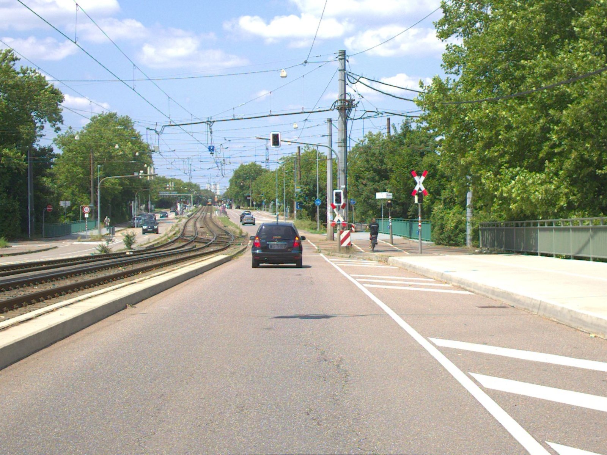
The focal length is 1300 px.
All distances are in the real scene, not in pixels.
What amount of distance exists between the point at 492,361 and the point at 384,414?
12.2ft

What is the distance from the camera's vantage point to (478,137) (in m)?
48.4

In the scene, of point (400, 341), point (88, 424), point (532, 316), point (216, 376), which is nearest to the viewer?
point (88, 424)

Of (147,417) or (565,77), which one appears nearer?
(147,417)

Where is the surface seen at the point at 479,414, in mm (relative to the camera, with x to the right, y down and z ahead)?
(1320, 1398, 9753)

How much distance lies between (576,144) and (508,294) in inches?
851

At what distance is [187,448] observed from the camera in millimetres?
8250

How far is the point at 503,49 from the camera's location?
158 ft

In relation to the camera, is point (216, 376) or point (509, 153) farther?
point (509, 153)

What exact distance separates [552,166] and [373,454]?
41957 mm

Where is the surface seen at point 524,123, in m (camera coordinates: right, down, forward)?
(7.80, -3.62, 45.66)

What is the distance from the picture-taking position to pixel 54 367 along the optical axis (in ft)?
41.2

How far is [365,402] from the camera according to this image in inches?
409

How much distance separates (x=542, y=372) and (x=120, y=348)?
4.78 metres

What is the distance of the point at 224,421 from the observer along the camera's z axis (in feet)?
30.9

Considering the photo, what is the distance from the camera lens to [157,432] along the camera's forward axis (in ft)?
29.4

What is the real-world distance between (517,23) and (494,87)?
358cm

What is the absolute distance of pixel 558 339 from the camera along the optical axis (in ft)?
51.6

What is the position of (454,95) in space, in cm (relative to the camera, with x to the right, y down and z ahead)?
(551, -477, 4728)

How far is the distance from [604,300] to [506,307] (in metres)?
2.80

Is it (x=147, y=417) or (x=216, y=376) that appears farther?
(x=216, y=376)

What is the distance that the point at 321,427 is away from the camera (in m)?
9.18

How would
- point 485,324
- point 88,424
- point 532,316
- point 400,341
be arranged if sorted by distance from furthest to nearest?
point 532,316 > point 485,324 > point 400,341 > point 88,424
